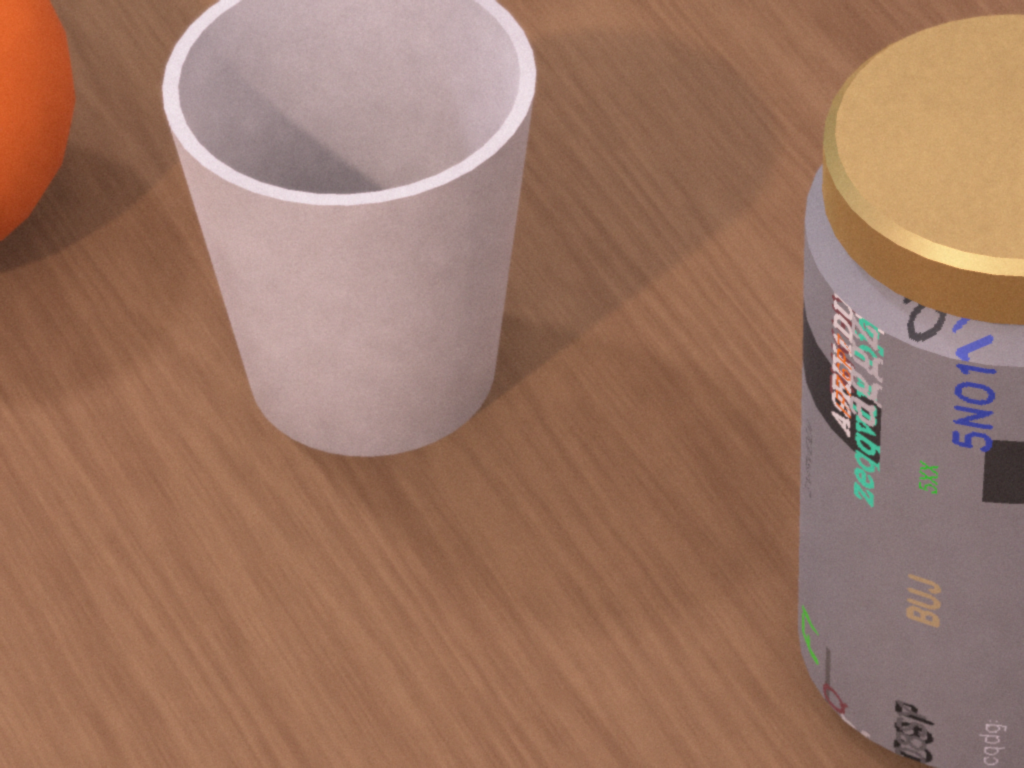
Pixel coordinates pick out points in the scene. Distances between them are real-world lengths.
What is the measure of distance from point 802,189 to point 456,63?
0.097m

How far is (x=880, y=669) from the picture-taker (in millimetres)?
794

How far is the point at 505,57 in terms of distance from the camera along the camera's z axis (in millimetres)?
849

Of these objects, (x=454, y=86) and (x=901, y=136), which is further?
(x=454, y=86)

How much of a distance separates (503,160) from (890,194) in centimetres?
11.7

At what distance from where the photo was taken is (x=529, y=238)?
918 mm

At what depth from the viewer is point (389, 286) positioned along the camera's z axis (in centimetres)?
83.2

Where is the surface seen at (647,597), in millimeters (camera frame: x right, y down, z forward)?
(26, 41, 845)

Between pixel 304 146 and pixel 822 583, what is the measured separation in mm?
155

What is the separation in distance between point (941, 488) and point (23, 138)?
226 mm

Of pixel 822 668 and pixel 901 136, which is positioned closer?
pixel 901 136

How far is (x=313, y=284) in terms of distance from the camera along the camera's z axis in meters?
0.832

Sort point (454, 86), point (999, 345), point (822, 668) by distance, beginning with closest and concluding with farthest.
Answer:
1. point (999, 345)
2. point (822, 668)
3. point (454, 86)

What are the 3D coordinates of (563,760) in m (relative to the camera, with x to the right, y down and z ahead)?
(0.010, 0.070, 0.816)

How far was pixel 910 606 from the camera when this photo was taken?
777 mm

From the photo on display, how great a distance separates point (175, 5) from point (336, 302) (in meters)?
0.163

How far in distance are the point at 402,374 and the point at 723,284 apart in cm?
8.5

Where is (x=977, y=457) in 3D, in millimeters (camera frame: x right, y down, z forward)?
(79, 13, 745)

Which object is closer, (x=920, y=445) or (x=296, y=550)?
(x=920, y=445)

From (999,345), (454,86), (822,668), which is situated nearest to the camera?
(999,345)

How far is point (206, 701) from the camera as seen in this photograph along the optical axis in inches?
32.66

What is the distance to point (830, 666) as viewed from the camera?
0.808m

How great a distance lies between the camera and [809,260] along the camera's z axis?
0.753 meters
